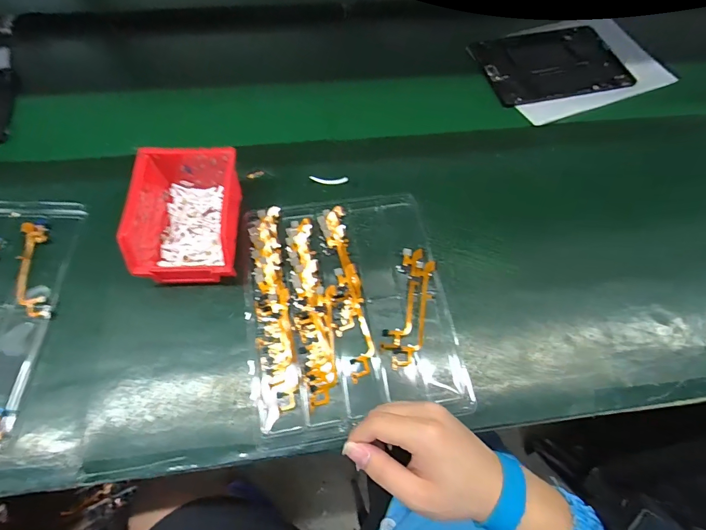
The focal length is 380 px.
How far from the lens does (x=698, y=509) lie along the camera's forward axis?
758 millimetres

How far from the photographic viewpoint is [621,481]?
33.84 inches

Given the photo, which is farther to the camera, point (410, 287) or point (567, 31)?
point (567, 31)

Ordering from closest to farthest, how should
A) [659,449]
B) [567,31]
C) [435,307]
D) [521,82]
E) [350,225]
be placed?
[435,307] < [350,225] < [521,82] < [567,31] < [659,449]

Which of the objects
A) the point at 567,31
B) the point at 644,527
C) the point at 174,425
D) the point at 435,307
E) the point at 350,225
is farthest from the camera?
the point at 567,31

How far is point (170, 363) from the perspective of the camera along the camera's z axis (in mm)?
403

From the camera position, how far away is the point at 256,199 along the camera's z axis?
0.503 metres

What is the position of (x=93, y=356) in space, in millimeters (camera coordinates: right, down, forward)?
(-277, 97, 406)

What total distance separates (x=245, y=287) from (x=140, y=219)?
13.3cm

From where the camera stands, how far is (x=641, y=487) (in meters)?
0.834

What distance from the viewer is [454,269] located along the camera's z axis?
45.9 cm

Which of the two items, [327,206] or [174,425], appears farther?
[327,206]

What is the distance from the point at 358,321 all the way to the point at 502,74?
1.650 feet

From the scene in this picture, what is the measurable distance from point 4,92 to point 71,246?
35.0 cm

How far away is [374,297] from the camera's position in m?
0.433

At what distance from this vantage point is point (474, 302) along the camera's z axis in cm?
44.2

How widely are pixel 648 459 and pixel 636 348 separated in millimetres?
608

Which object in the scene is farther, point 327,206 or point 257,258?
point 327,206

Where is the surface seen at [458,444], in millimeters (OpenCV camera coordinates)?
(77, 131, 277)

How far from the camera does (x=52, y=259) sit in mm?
441

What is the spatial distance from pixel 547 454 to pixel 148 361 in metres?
1.048

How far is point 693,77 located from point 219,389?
3.061 ft

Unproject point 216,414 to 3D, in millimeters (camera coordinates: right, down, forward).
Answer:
(-136, 149, 379)
